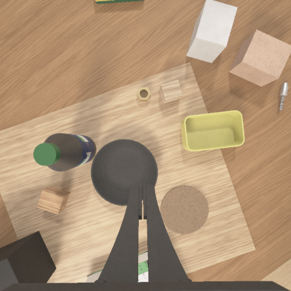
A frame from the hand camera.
**Okay, the bottle at (65, 151) versus the tray at (212, 131): which one's closer to the camera?**
the bottle

**Now find how far the nut at (145, 90) is from the coaster at (184, 209). Report lengths in inches.**
about 10.3 inches

**i need the depth for the box at (211, 31)
Report lengths in inches.**
about 12.2 inches

**camera to the bowl at (122, 170) distance pls
Report lengths in inches.**
about 14.7 inches

**How far into the scene is the coaster at (184, 209), counting from the camera? Report lengths in inches.**
about 14.9 inches

**In three-dimensional space, how far apart are the bottle at (65, 151) and the bowl at (122, 170)? Report lengths in inches.**
about 5.7 inches

